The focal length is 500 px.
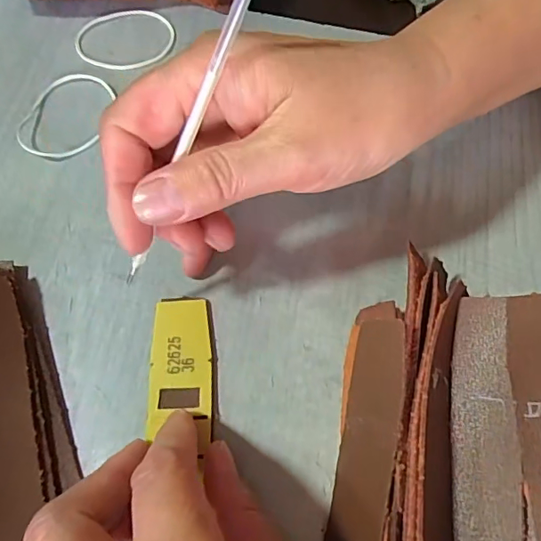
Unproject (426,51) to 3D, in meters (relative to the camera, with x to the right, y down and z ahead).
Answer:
(0.057, -0.080, 0.184)

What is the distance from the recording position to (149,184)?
17.2cm

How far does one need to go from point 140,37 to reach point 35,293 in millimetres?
160

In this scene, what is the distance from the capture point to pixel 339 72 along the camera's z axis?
0.557 ft

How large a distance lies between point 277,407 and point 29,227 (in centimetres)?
14.5

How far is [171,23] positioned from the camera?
0.966 ft

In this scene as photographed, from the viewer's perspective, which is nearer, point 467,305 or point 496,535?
point 496,535

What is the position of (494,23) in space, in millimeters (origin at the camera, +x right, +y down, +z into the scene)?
(88, -97, 197)

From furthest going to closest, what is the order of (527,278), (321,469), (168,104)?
(527,278) > (321,469) > (168,104)

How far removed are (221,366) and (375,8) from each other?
25.1 cm

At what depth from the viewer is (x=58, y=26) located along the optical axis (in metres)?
0.291

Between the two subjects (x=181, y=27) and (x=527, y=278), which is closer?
(x=527, y=278)

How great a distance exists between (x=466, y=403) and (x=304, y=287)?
84 mm

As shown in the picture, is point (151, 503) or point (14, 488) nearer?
point (151, 503)

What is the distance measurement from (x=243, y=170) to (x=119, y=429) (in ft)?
0.384

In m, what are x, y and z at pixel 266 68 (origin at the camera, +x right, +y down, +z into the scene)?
(-0.001, -0.066, 0.164)

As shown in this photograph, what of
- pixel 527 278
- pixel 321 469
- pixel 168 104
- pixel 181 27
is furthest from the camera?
pixel 181 27

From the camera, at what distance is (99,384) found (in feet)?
0.697

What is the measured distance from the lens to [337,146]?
172mm

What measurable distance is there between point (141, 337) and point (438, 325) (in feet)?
0.413

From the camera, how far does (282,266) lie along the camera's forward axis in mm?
239

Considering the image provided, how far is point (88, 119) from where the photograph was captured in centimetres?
26.5

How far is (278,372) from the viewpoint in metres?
0.218
